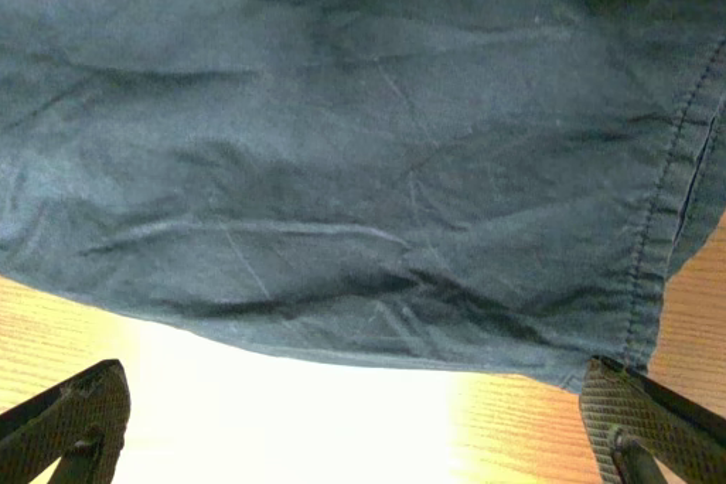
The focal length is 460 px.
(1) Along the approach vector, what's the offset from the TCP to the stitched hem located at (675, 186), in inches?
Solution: Roughly 4.3 in ahead of the tips.
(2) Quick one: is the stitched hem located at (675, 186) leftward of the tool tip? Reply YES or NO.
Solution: NO.
